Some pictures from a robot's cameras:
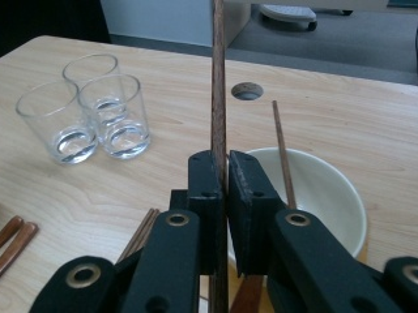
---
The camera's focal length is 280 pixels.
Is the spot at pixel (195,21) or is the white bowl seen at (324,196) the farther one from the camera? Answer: The spot at pixel (195,21)
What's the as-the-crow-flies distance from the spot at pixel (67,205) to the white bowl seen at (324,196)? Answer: 273 millimetres
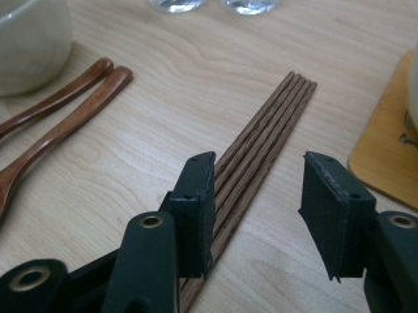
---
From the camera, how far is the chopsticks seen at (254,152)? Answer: 180 millimetres
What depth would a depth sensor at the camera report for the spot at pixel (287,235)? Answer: 154 millimetres
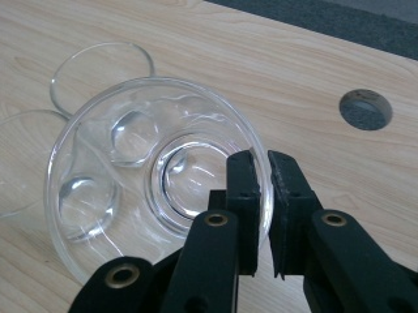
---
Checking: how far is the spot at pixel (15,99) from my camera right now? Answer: 327 millimetres
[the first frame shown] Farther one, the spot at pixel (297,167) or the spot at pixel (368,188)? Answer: The spot at pixel (368,188)
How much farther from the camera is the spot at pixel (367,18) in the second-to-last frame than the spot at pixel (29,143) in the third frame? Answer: 35 millimetres
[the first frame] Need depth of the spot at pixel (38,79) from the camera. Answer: 522 millimetres
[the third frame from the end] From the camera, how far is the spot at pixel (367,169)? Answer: 329 millimetres
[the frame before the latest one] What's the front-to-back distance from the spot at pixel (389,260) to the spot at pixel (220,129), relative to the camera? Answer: 141 millimetres
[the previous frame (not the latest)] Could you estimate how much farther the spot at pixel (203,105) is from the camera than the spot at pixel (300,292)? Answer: 74 millimetres
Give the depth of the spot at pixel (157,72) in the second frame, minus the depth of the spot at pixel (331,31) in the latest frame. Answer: -894 millimetres
